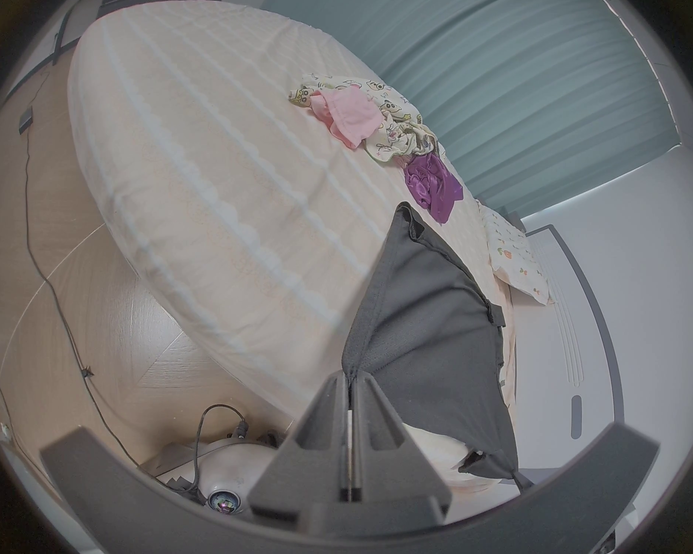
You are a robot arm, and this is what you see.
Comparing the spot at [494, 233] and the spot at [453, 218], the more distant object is the spot at [494, 233].
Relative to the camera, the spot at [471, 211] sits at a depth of 834 millimetres.
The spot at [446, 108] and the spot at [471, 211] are 941 millimetres apart.
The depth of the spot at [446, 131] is 1147 millimetres.
